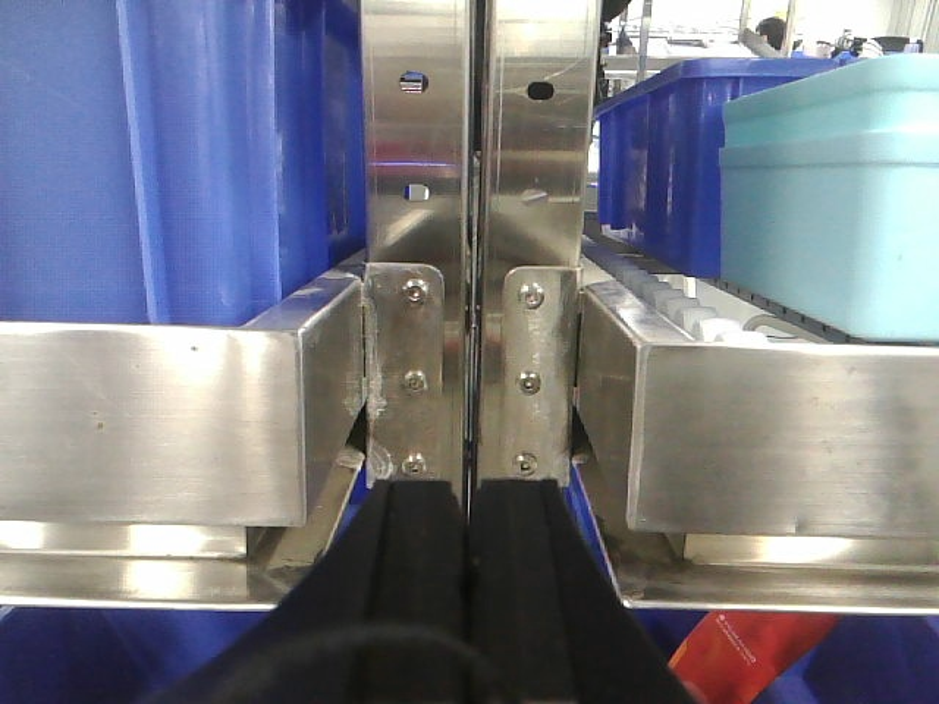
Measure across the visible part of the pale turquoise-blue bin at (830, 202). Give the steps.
Physical span ≈ 12.4 cm
Edges: (830, 72), (830, 324)
Span in pixels = 324 - 72 = 252 px
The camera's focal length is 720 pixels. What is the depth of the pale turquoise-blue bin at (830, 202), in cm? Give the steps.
Distance = focal length × physical span / span in pixels = 720 × 12.4 / 252 = 35.4 cm
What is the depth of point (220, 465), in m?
0.236
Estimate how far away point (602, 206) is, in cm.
92.4
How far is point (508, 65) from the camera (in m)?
0.316
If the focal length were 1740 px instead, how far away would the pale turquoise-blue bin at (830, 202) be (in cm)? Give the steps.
Distance = focal length × physical span / span in pixels = 1740 × 12.4 / 252 = 85.6 cm
